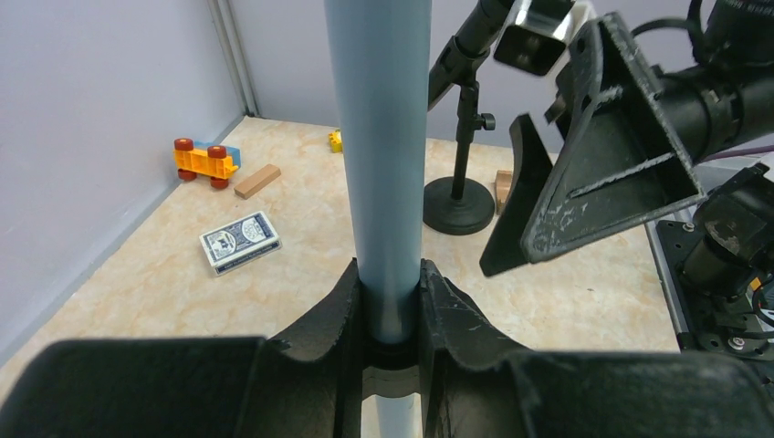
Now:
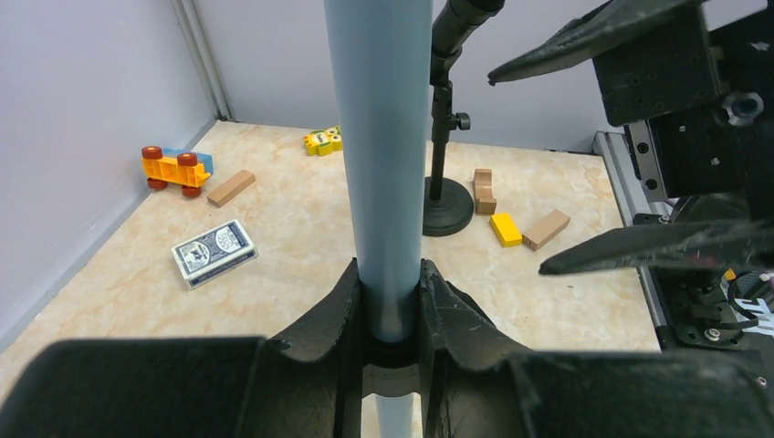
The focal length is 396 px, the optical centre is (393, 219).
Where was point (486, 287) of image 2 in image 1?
[506, 287]
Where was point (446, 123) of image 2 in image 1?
[471, 123]
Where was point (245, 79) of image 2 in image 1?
[274, 77]
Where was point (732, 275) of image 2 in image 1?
[758, 284]
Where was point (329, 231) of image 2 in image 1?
[352, 226]
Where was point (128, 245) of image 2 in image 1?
[158, 231]
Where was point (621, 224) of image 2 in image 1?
[642, 228]
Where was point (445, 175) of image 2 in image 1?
[468, 176]
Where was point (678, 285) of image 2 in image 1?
[702, 292]
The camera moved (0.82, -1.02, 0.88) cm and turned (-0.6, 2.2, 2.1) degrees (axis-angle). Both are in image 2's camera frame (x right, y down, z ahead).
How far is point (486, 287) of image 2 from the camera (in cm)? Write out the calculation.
Match in image 1: (506, 287)
Lens distortion: small
Corrected for the turn = (506, 287) rotated by (0.6, -2.2, -2.1) degrees = (492, 278)
Shift in y = 278 − 287 = -9 px, too small to triangulate
Depth by eye ≈ 47.9 cm
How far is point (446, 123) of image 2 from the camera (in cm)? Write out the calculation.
Match in image 1: (471, 123)
Lens distortion: small
Corrected for the turn = (471, 123) rotated by (0.6, -2.2, -2.1) degrees = (452, 117)
Shift in x = 452 − 446 = 6 px, too small to triangulate
Depth by eye ≈ 47.3 cm
